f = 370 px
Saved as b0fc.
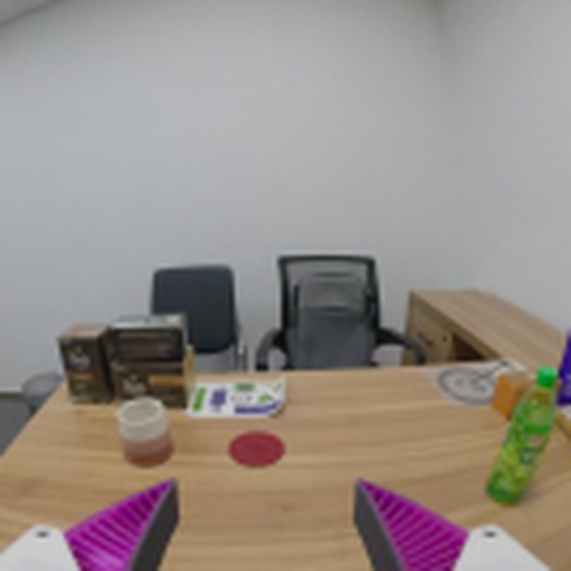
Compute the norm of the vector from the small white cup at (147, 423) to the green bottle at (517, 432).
51.0 centimetres.

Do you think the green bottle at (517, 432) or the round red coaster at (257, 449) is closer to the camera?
The green bottle.

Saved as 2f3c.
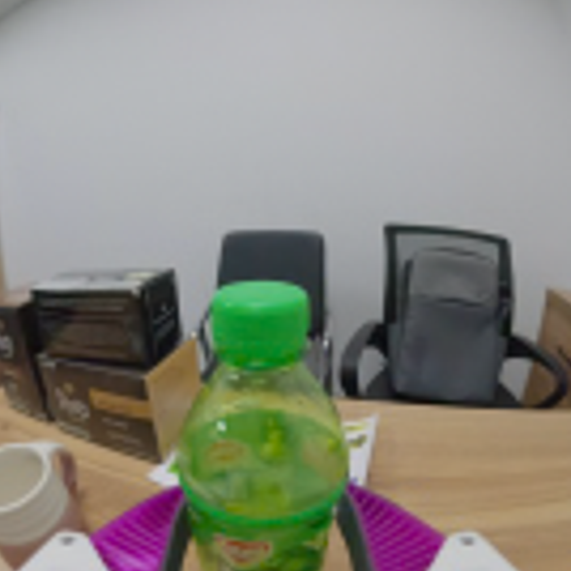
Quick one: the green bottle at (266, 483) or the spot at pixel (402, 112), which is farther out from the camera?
The spot at pixel (402, 112).

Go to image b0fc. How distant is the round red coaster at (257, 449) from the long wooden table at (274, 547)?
19.8 centimetres.

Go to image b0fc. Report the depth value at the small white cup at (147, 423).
47.7 centimetres.

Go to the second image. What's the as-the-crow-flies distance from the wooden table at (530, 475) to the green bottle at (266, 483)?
32.4 centimetres.

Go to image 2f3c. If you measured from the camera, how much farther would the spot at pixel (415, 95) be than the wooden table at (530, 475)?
96.6 centimetres.

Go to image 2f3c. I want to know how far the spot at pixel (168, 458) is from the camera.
31.0 centimetres.

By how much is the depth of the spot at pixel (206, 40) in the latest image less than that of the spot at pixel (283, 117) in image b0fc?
38.0 centimetres.

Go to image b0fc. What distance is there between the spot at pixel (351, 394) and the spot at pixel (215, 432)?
28.9 centimetres.

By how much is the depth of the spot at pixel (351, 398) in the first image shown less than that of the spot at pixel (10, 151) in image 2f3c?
90.6 centimetres.

